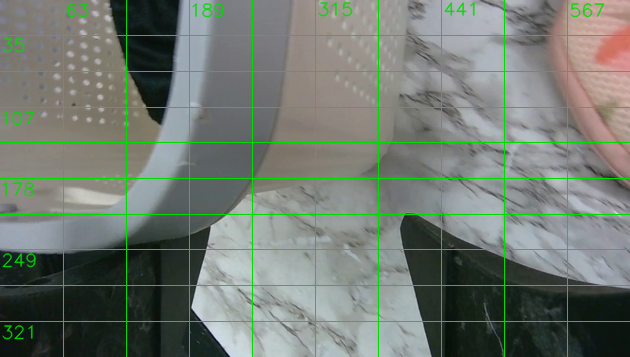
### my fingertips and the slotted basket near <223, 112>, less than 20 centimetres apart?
Yes

